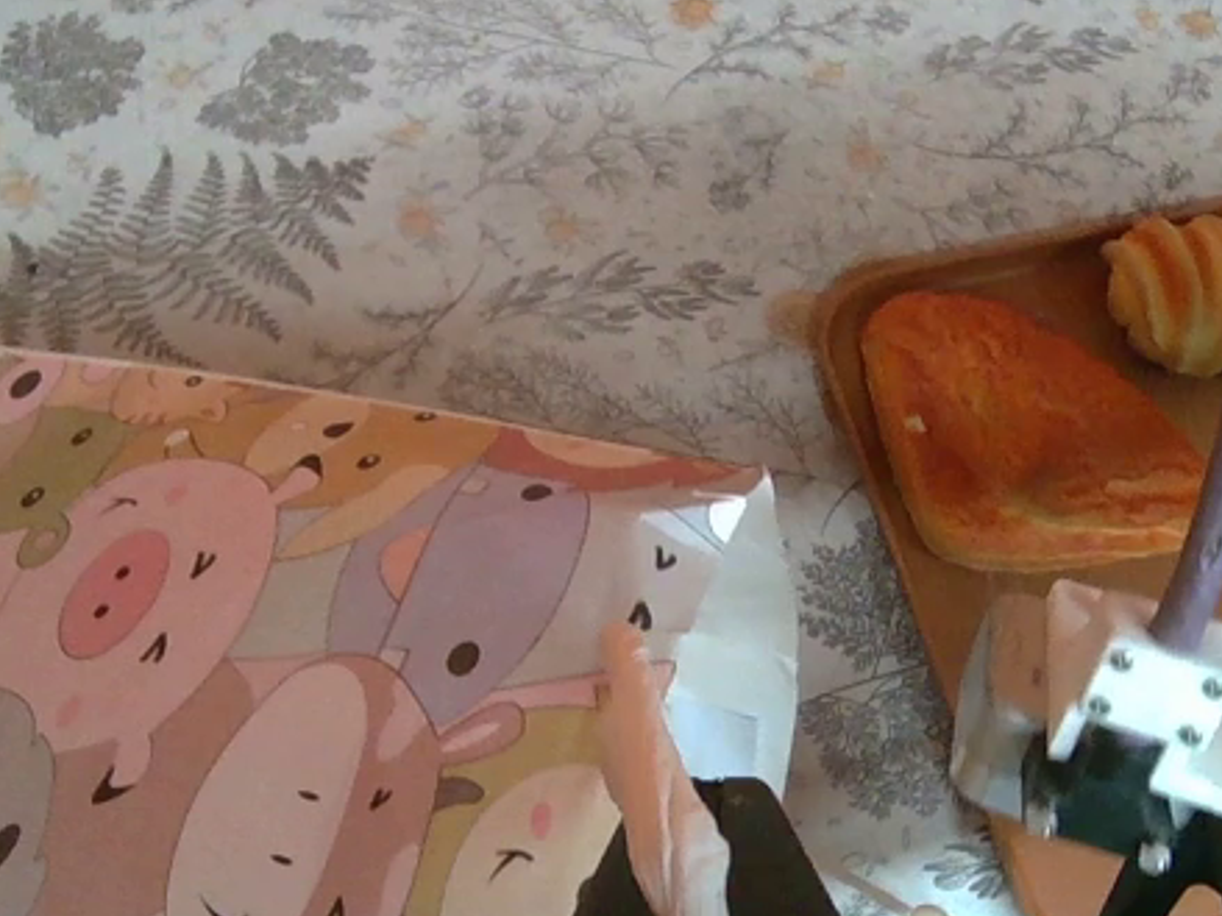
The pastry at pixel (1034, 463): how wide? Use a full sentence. The estimated width of the pastry at pixel (1034, 463) is 10.6 cm.
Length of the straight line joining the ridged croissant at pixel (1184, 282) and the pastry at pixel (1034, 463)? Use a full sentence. Taking depth into account, the ridged croissant at pixel (1184, 282) and the pastry at pixel (1034, 463) are 10.4 cm apart.
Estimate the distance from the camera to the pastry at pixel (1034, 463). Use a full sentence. From where the picture was taken, the pastry at pixel (1034, 463) is about 37.8 cm away.
